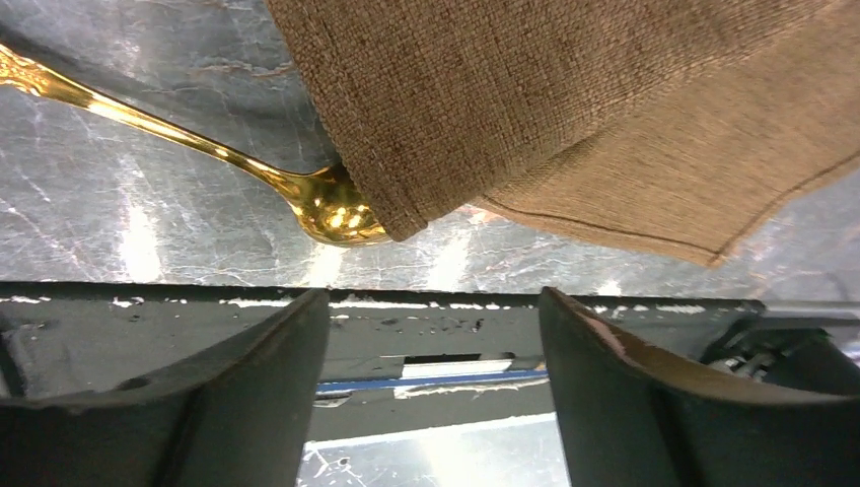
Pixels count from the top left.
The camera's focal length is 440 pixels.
Prompt: Is it a move to the right to line the TCP up with the gold spoon at (339, 222)? Reply YES or NO.
Response: NO

Prompt: How far from the tips of my gripper is the brown napkin at (517, 86) (centimetres)? Roughly is fine.
Response: 8 cm

